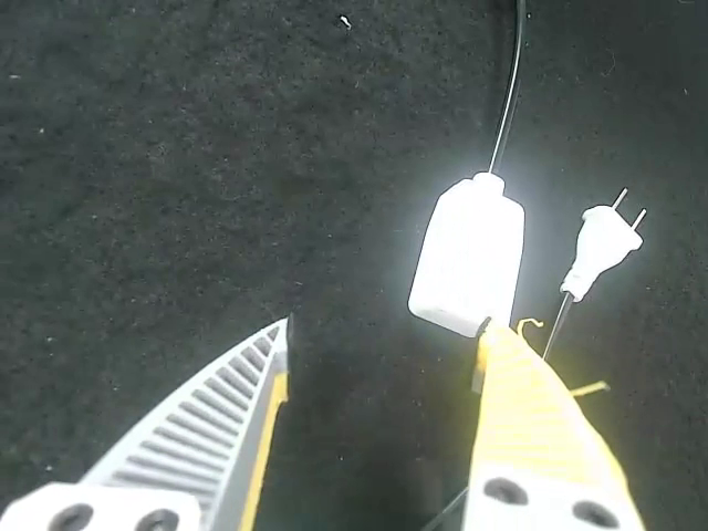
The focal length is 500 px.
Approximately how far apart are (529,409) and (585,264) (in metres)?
0.126

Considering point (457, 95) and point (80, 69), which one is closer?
point (80, 69)

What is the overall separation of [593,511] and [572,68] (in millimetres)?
218

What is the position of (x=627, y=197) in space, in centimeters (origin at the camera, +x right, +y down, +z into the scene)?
(12.8, -2.8, 22.6)

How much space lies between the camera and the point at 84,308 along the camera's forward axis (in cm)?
14.3

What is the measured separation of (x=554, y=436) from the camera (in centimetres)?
8.9

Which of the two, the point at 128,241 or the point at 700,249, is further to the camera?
the point at 700,249

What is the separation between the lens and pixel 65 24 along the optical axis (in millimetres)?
161

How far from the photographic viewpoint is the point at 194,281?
15.4cm

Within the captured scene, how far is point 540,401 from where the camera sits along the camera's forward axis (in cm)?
9.9

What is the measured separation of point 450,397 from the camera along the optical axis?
173 millimetres

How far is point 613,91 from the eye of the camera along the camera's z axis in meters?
0.241

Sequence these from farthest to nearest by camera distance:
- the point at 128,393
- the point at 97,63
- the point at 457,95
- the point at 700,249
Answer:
the point at 700,249 > the point at 457,95 > the point at 97,63 > the point at 128,393

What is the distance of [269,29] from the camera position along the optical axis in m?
0.186

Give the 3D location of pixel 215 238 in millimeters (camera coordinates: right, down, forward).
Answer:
(-40, -7, 160)

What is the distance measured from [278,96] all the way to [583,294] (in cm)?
14.2

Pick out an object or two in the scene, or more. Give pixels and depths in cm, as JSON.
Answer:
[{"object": "plug", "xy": [603, 237], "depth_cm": 20.6}]

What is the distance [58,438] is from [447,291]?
0.118m
